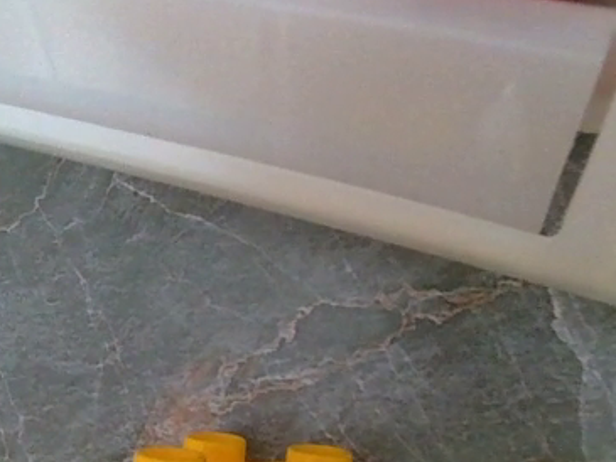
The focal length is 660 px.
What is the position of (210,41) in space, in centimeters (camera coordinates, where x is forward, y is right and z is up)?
(6.8, -1.0, 1.9)

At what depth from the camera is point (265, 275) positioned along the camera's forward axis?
10.7cm

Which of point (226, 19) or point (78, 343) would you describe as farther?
point (78, 343)

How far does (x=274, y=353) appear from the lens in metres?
0.10

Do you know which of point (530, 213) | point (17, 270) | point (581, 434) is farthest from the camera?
point (17, 270)

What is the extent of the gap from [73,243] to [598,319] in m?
0.09

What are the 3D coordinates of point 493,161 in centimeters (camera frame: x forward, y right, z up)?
(6.4, 1.7, 0.6)

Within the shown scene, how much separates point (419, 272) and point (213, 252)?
3.4cm

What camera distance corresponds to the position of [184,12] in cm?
6.8

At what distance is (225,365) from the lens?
0.11 metres

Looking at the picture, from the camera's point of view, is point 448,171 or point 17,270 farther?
point 17,270

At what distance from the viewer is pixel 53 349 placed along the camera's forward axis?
4.46 inches

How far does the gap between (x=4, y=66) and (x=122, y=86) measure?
0.69 inches

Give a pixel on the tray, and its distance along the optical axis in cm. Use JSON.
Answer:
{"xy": [211, 61], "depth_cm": 7.0}

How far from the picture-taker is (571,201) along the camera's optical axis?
0.205 ft

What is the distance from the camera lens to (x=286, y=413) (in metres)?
0.10

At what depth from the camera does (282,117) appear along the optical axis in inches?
2.75

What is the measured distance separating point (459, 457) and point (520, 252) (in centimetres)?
4.1
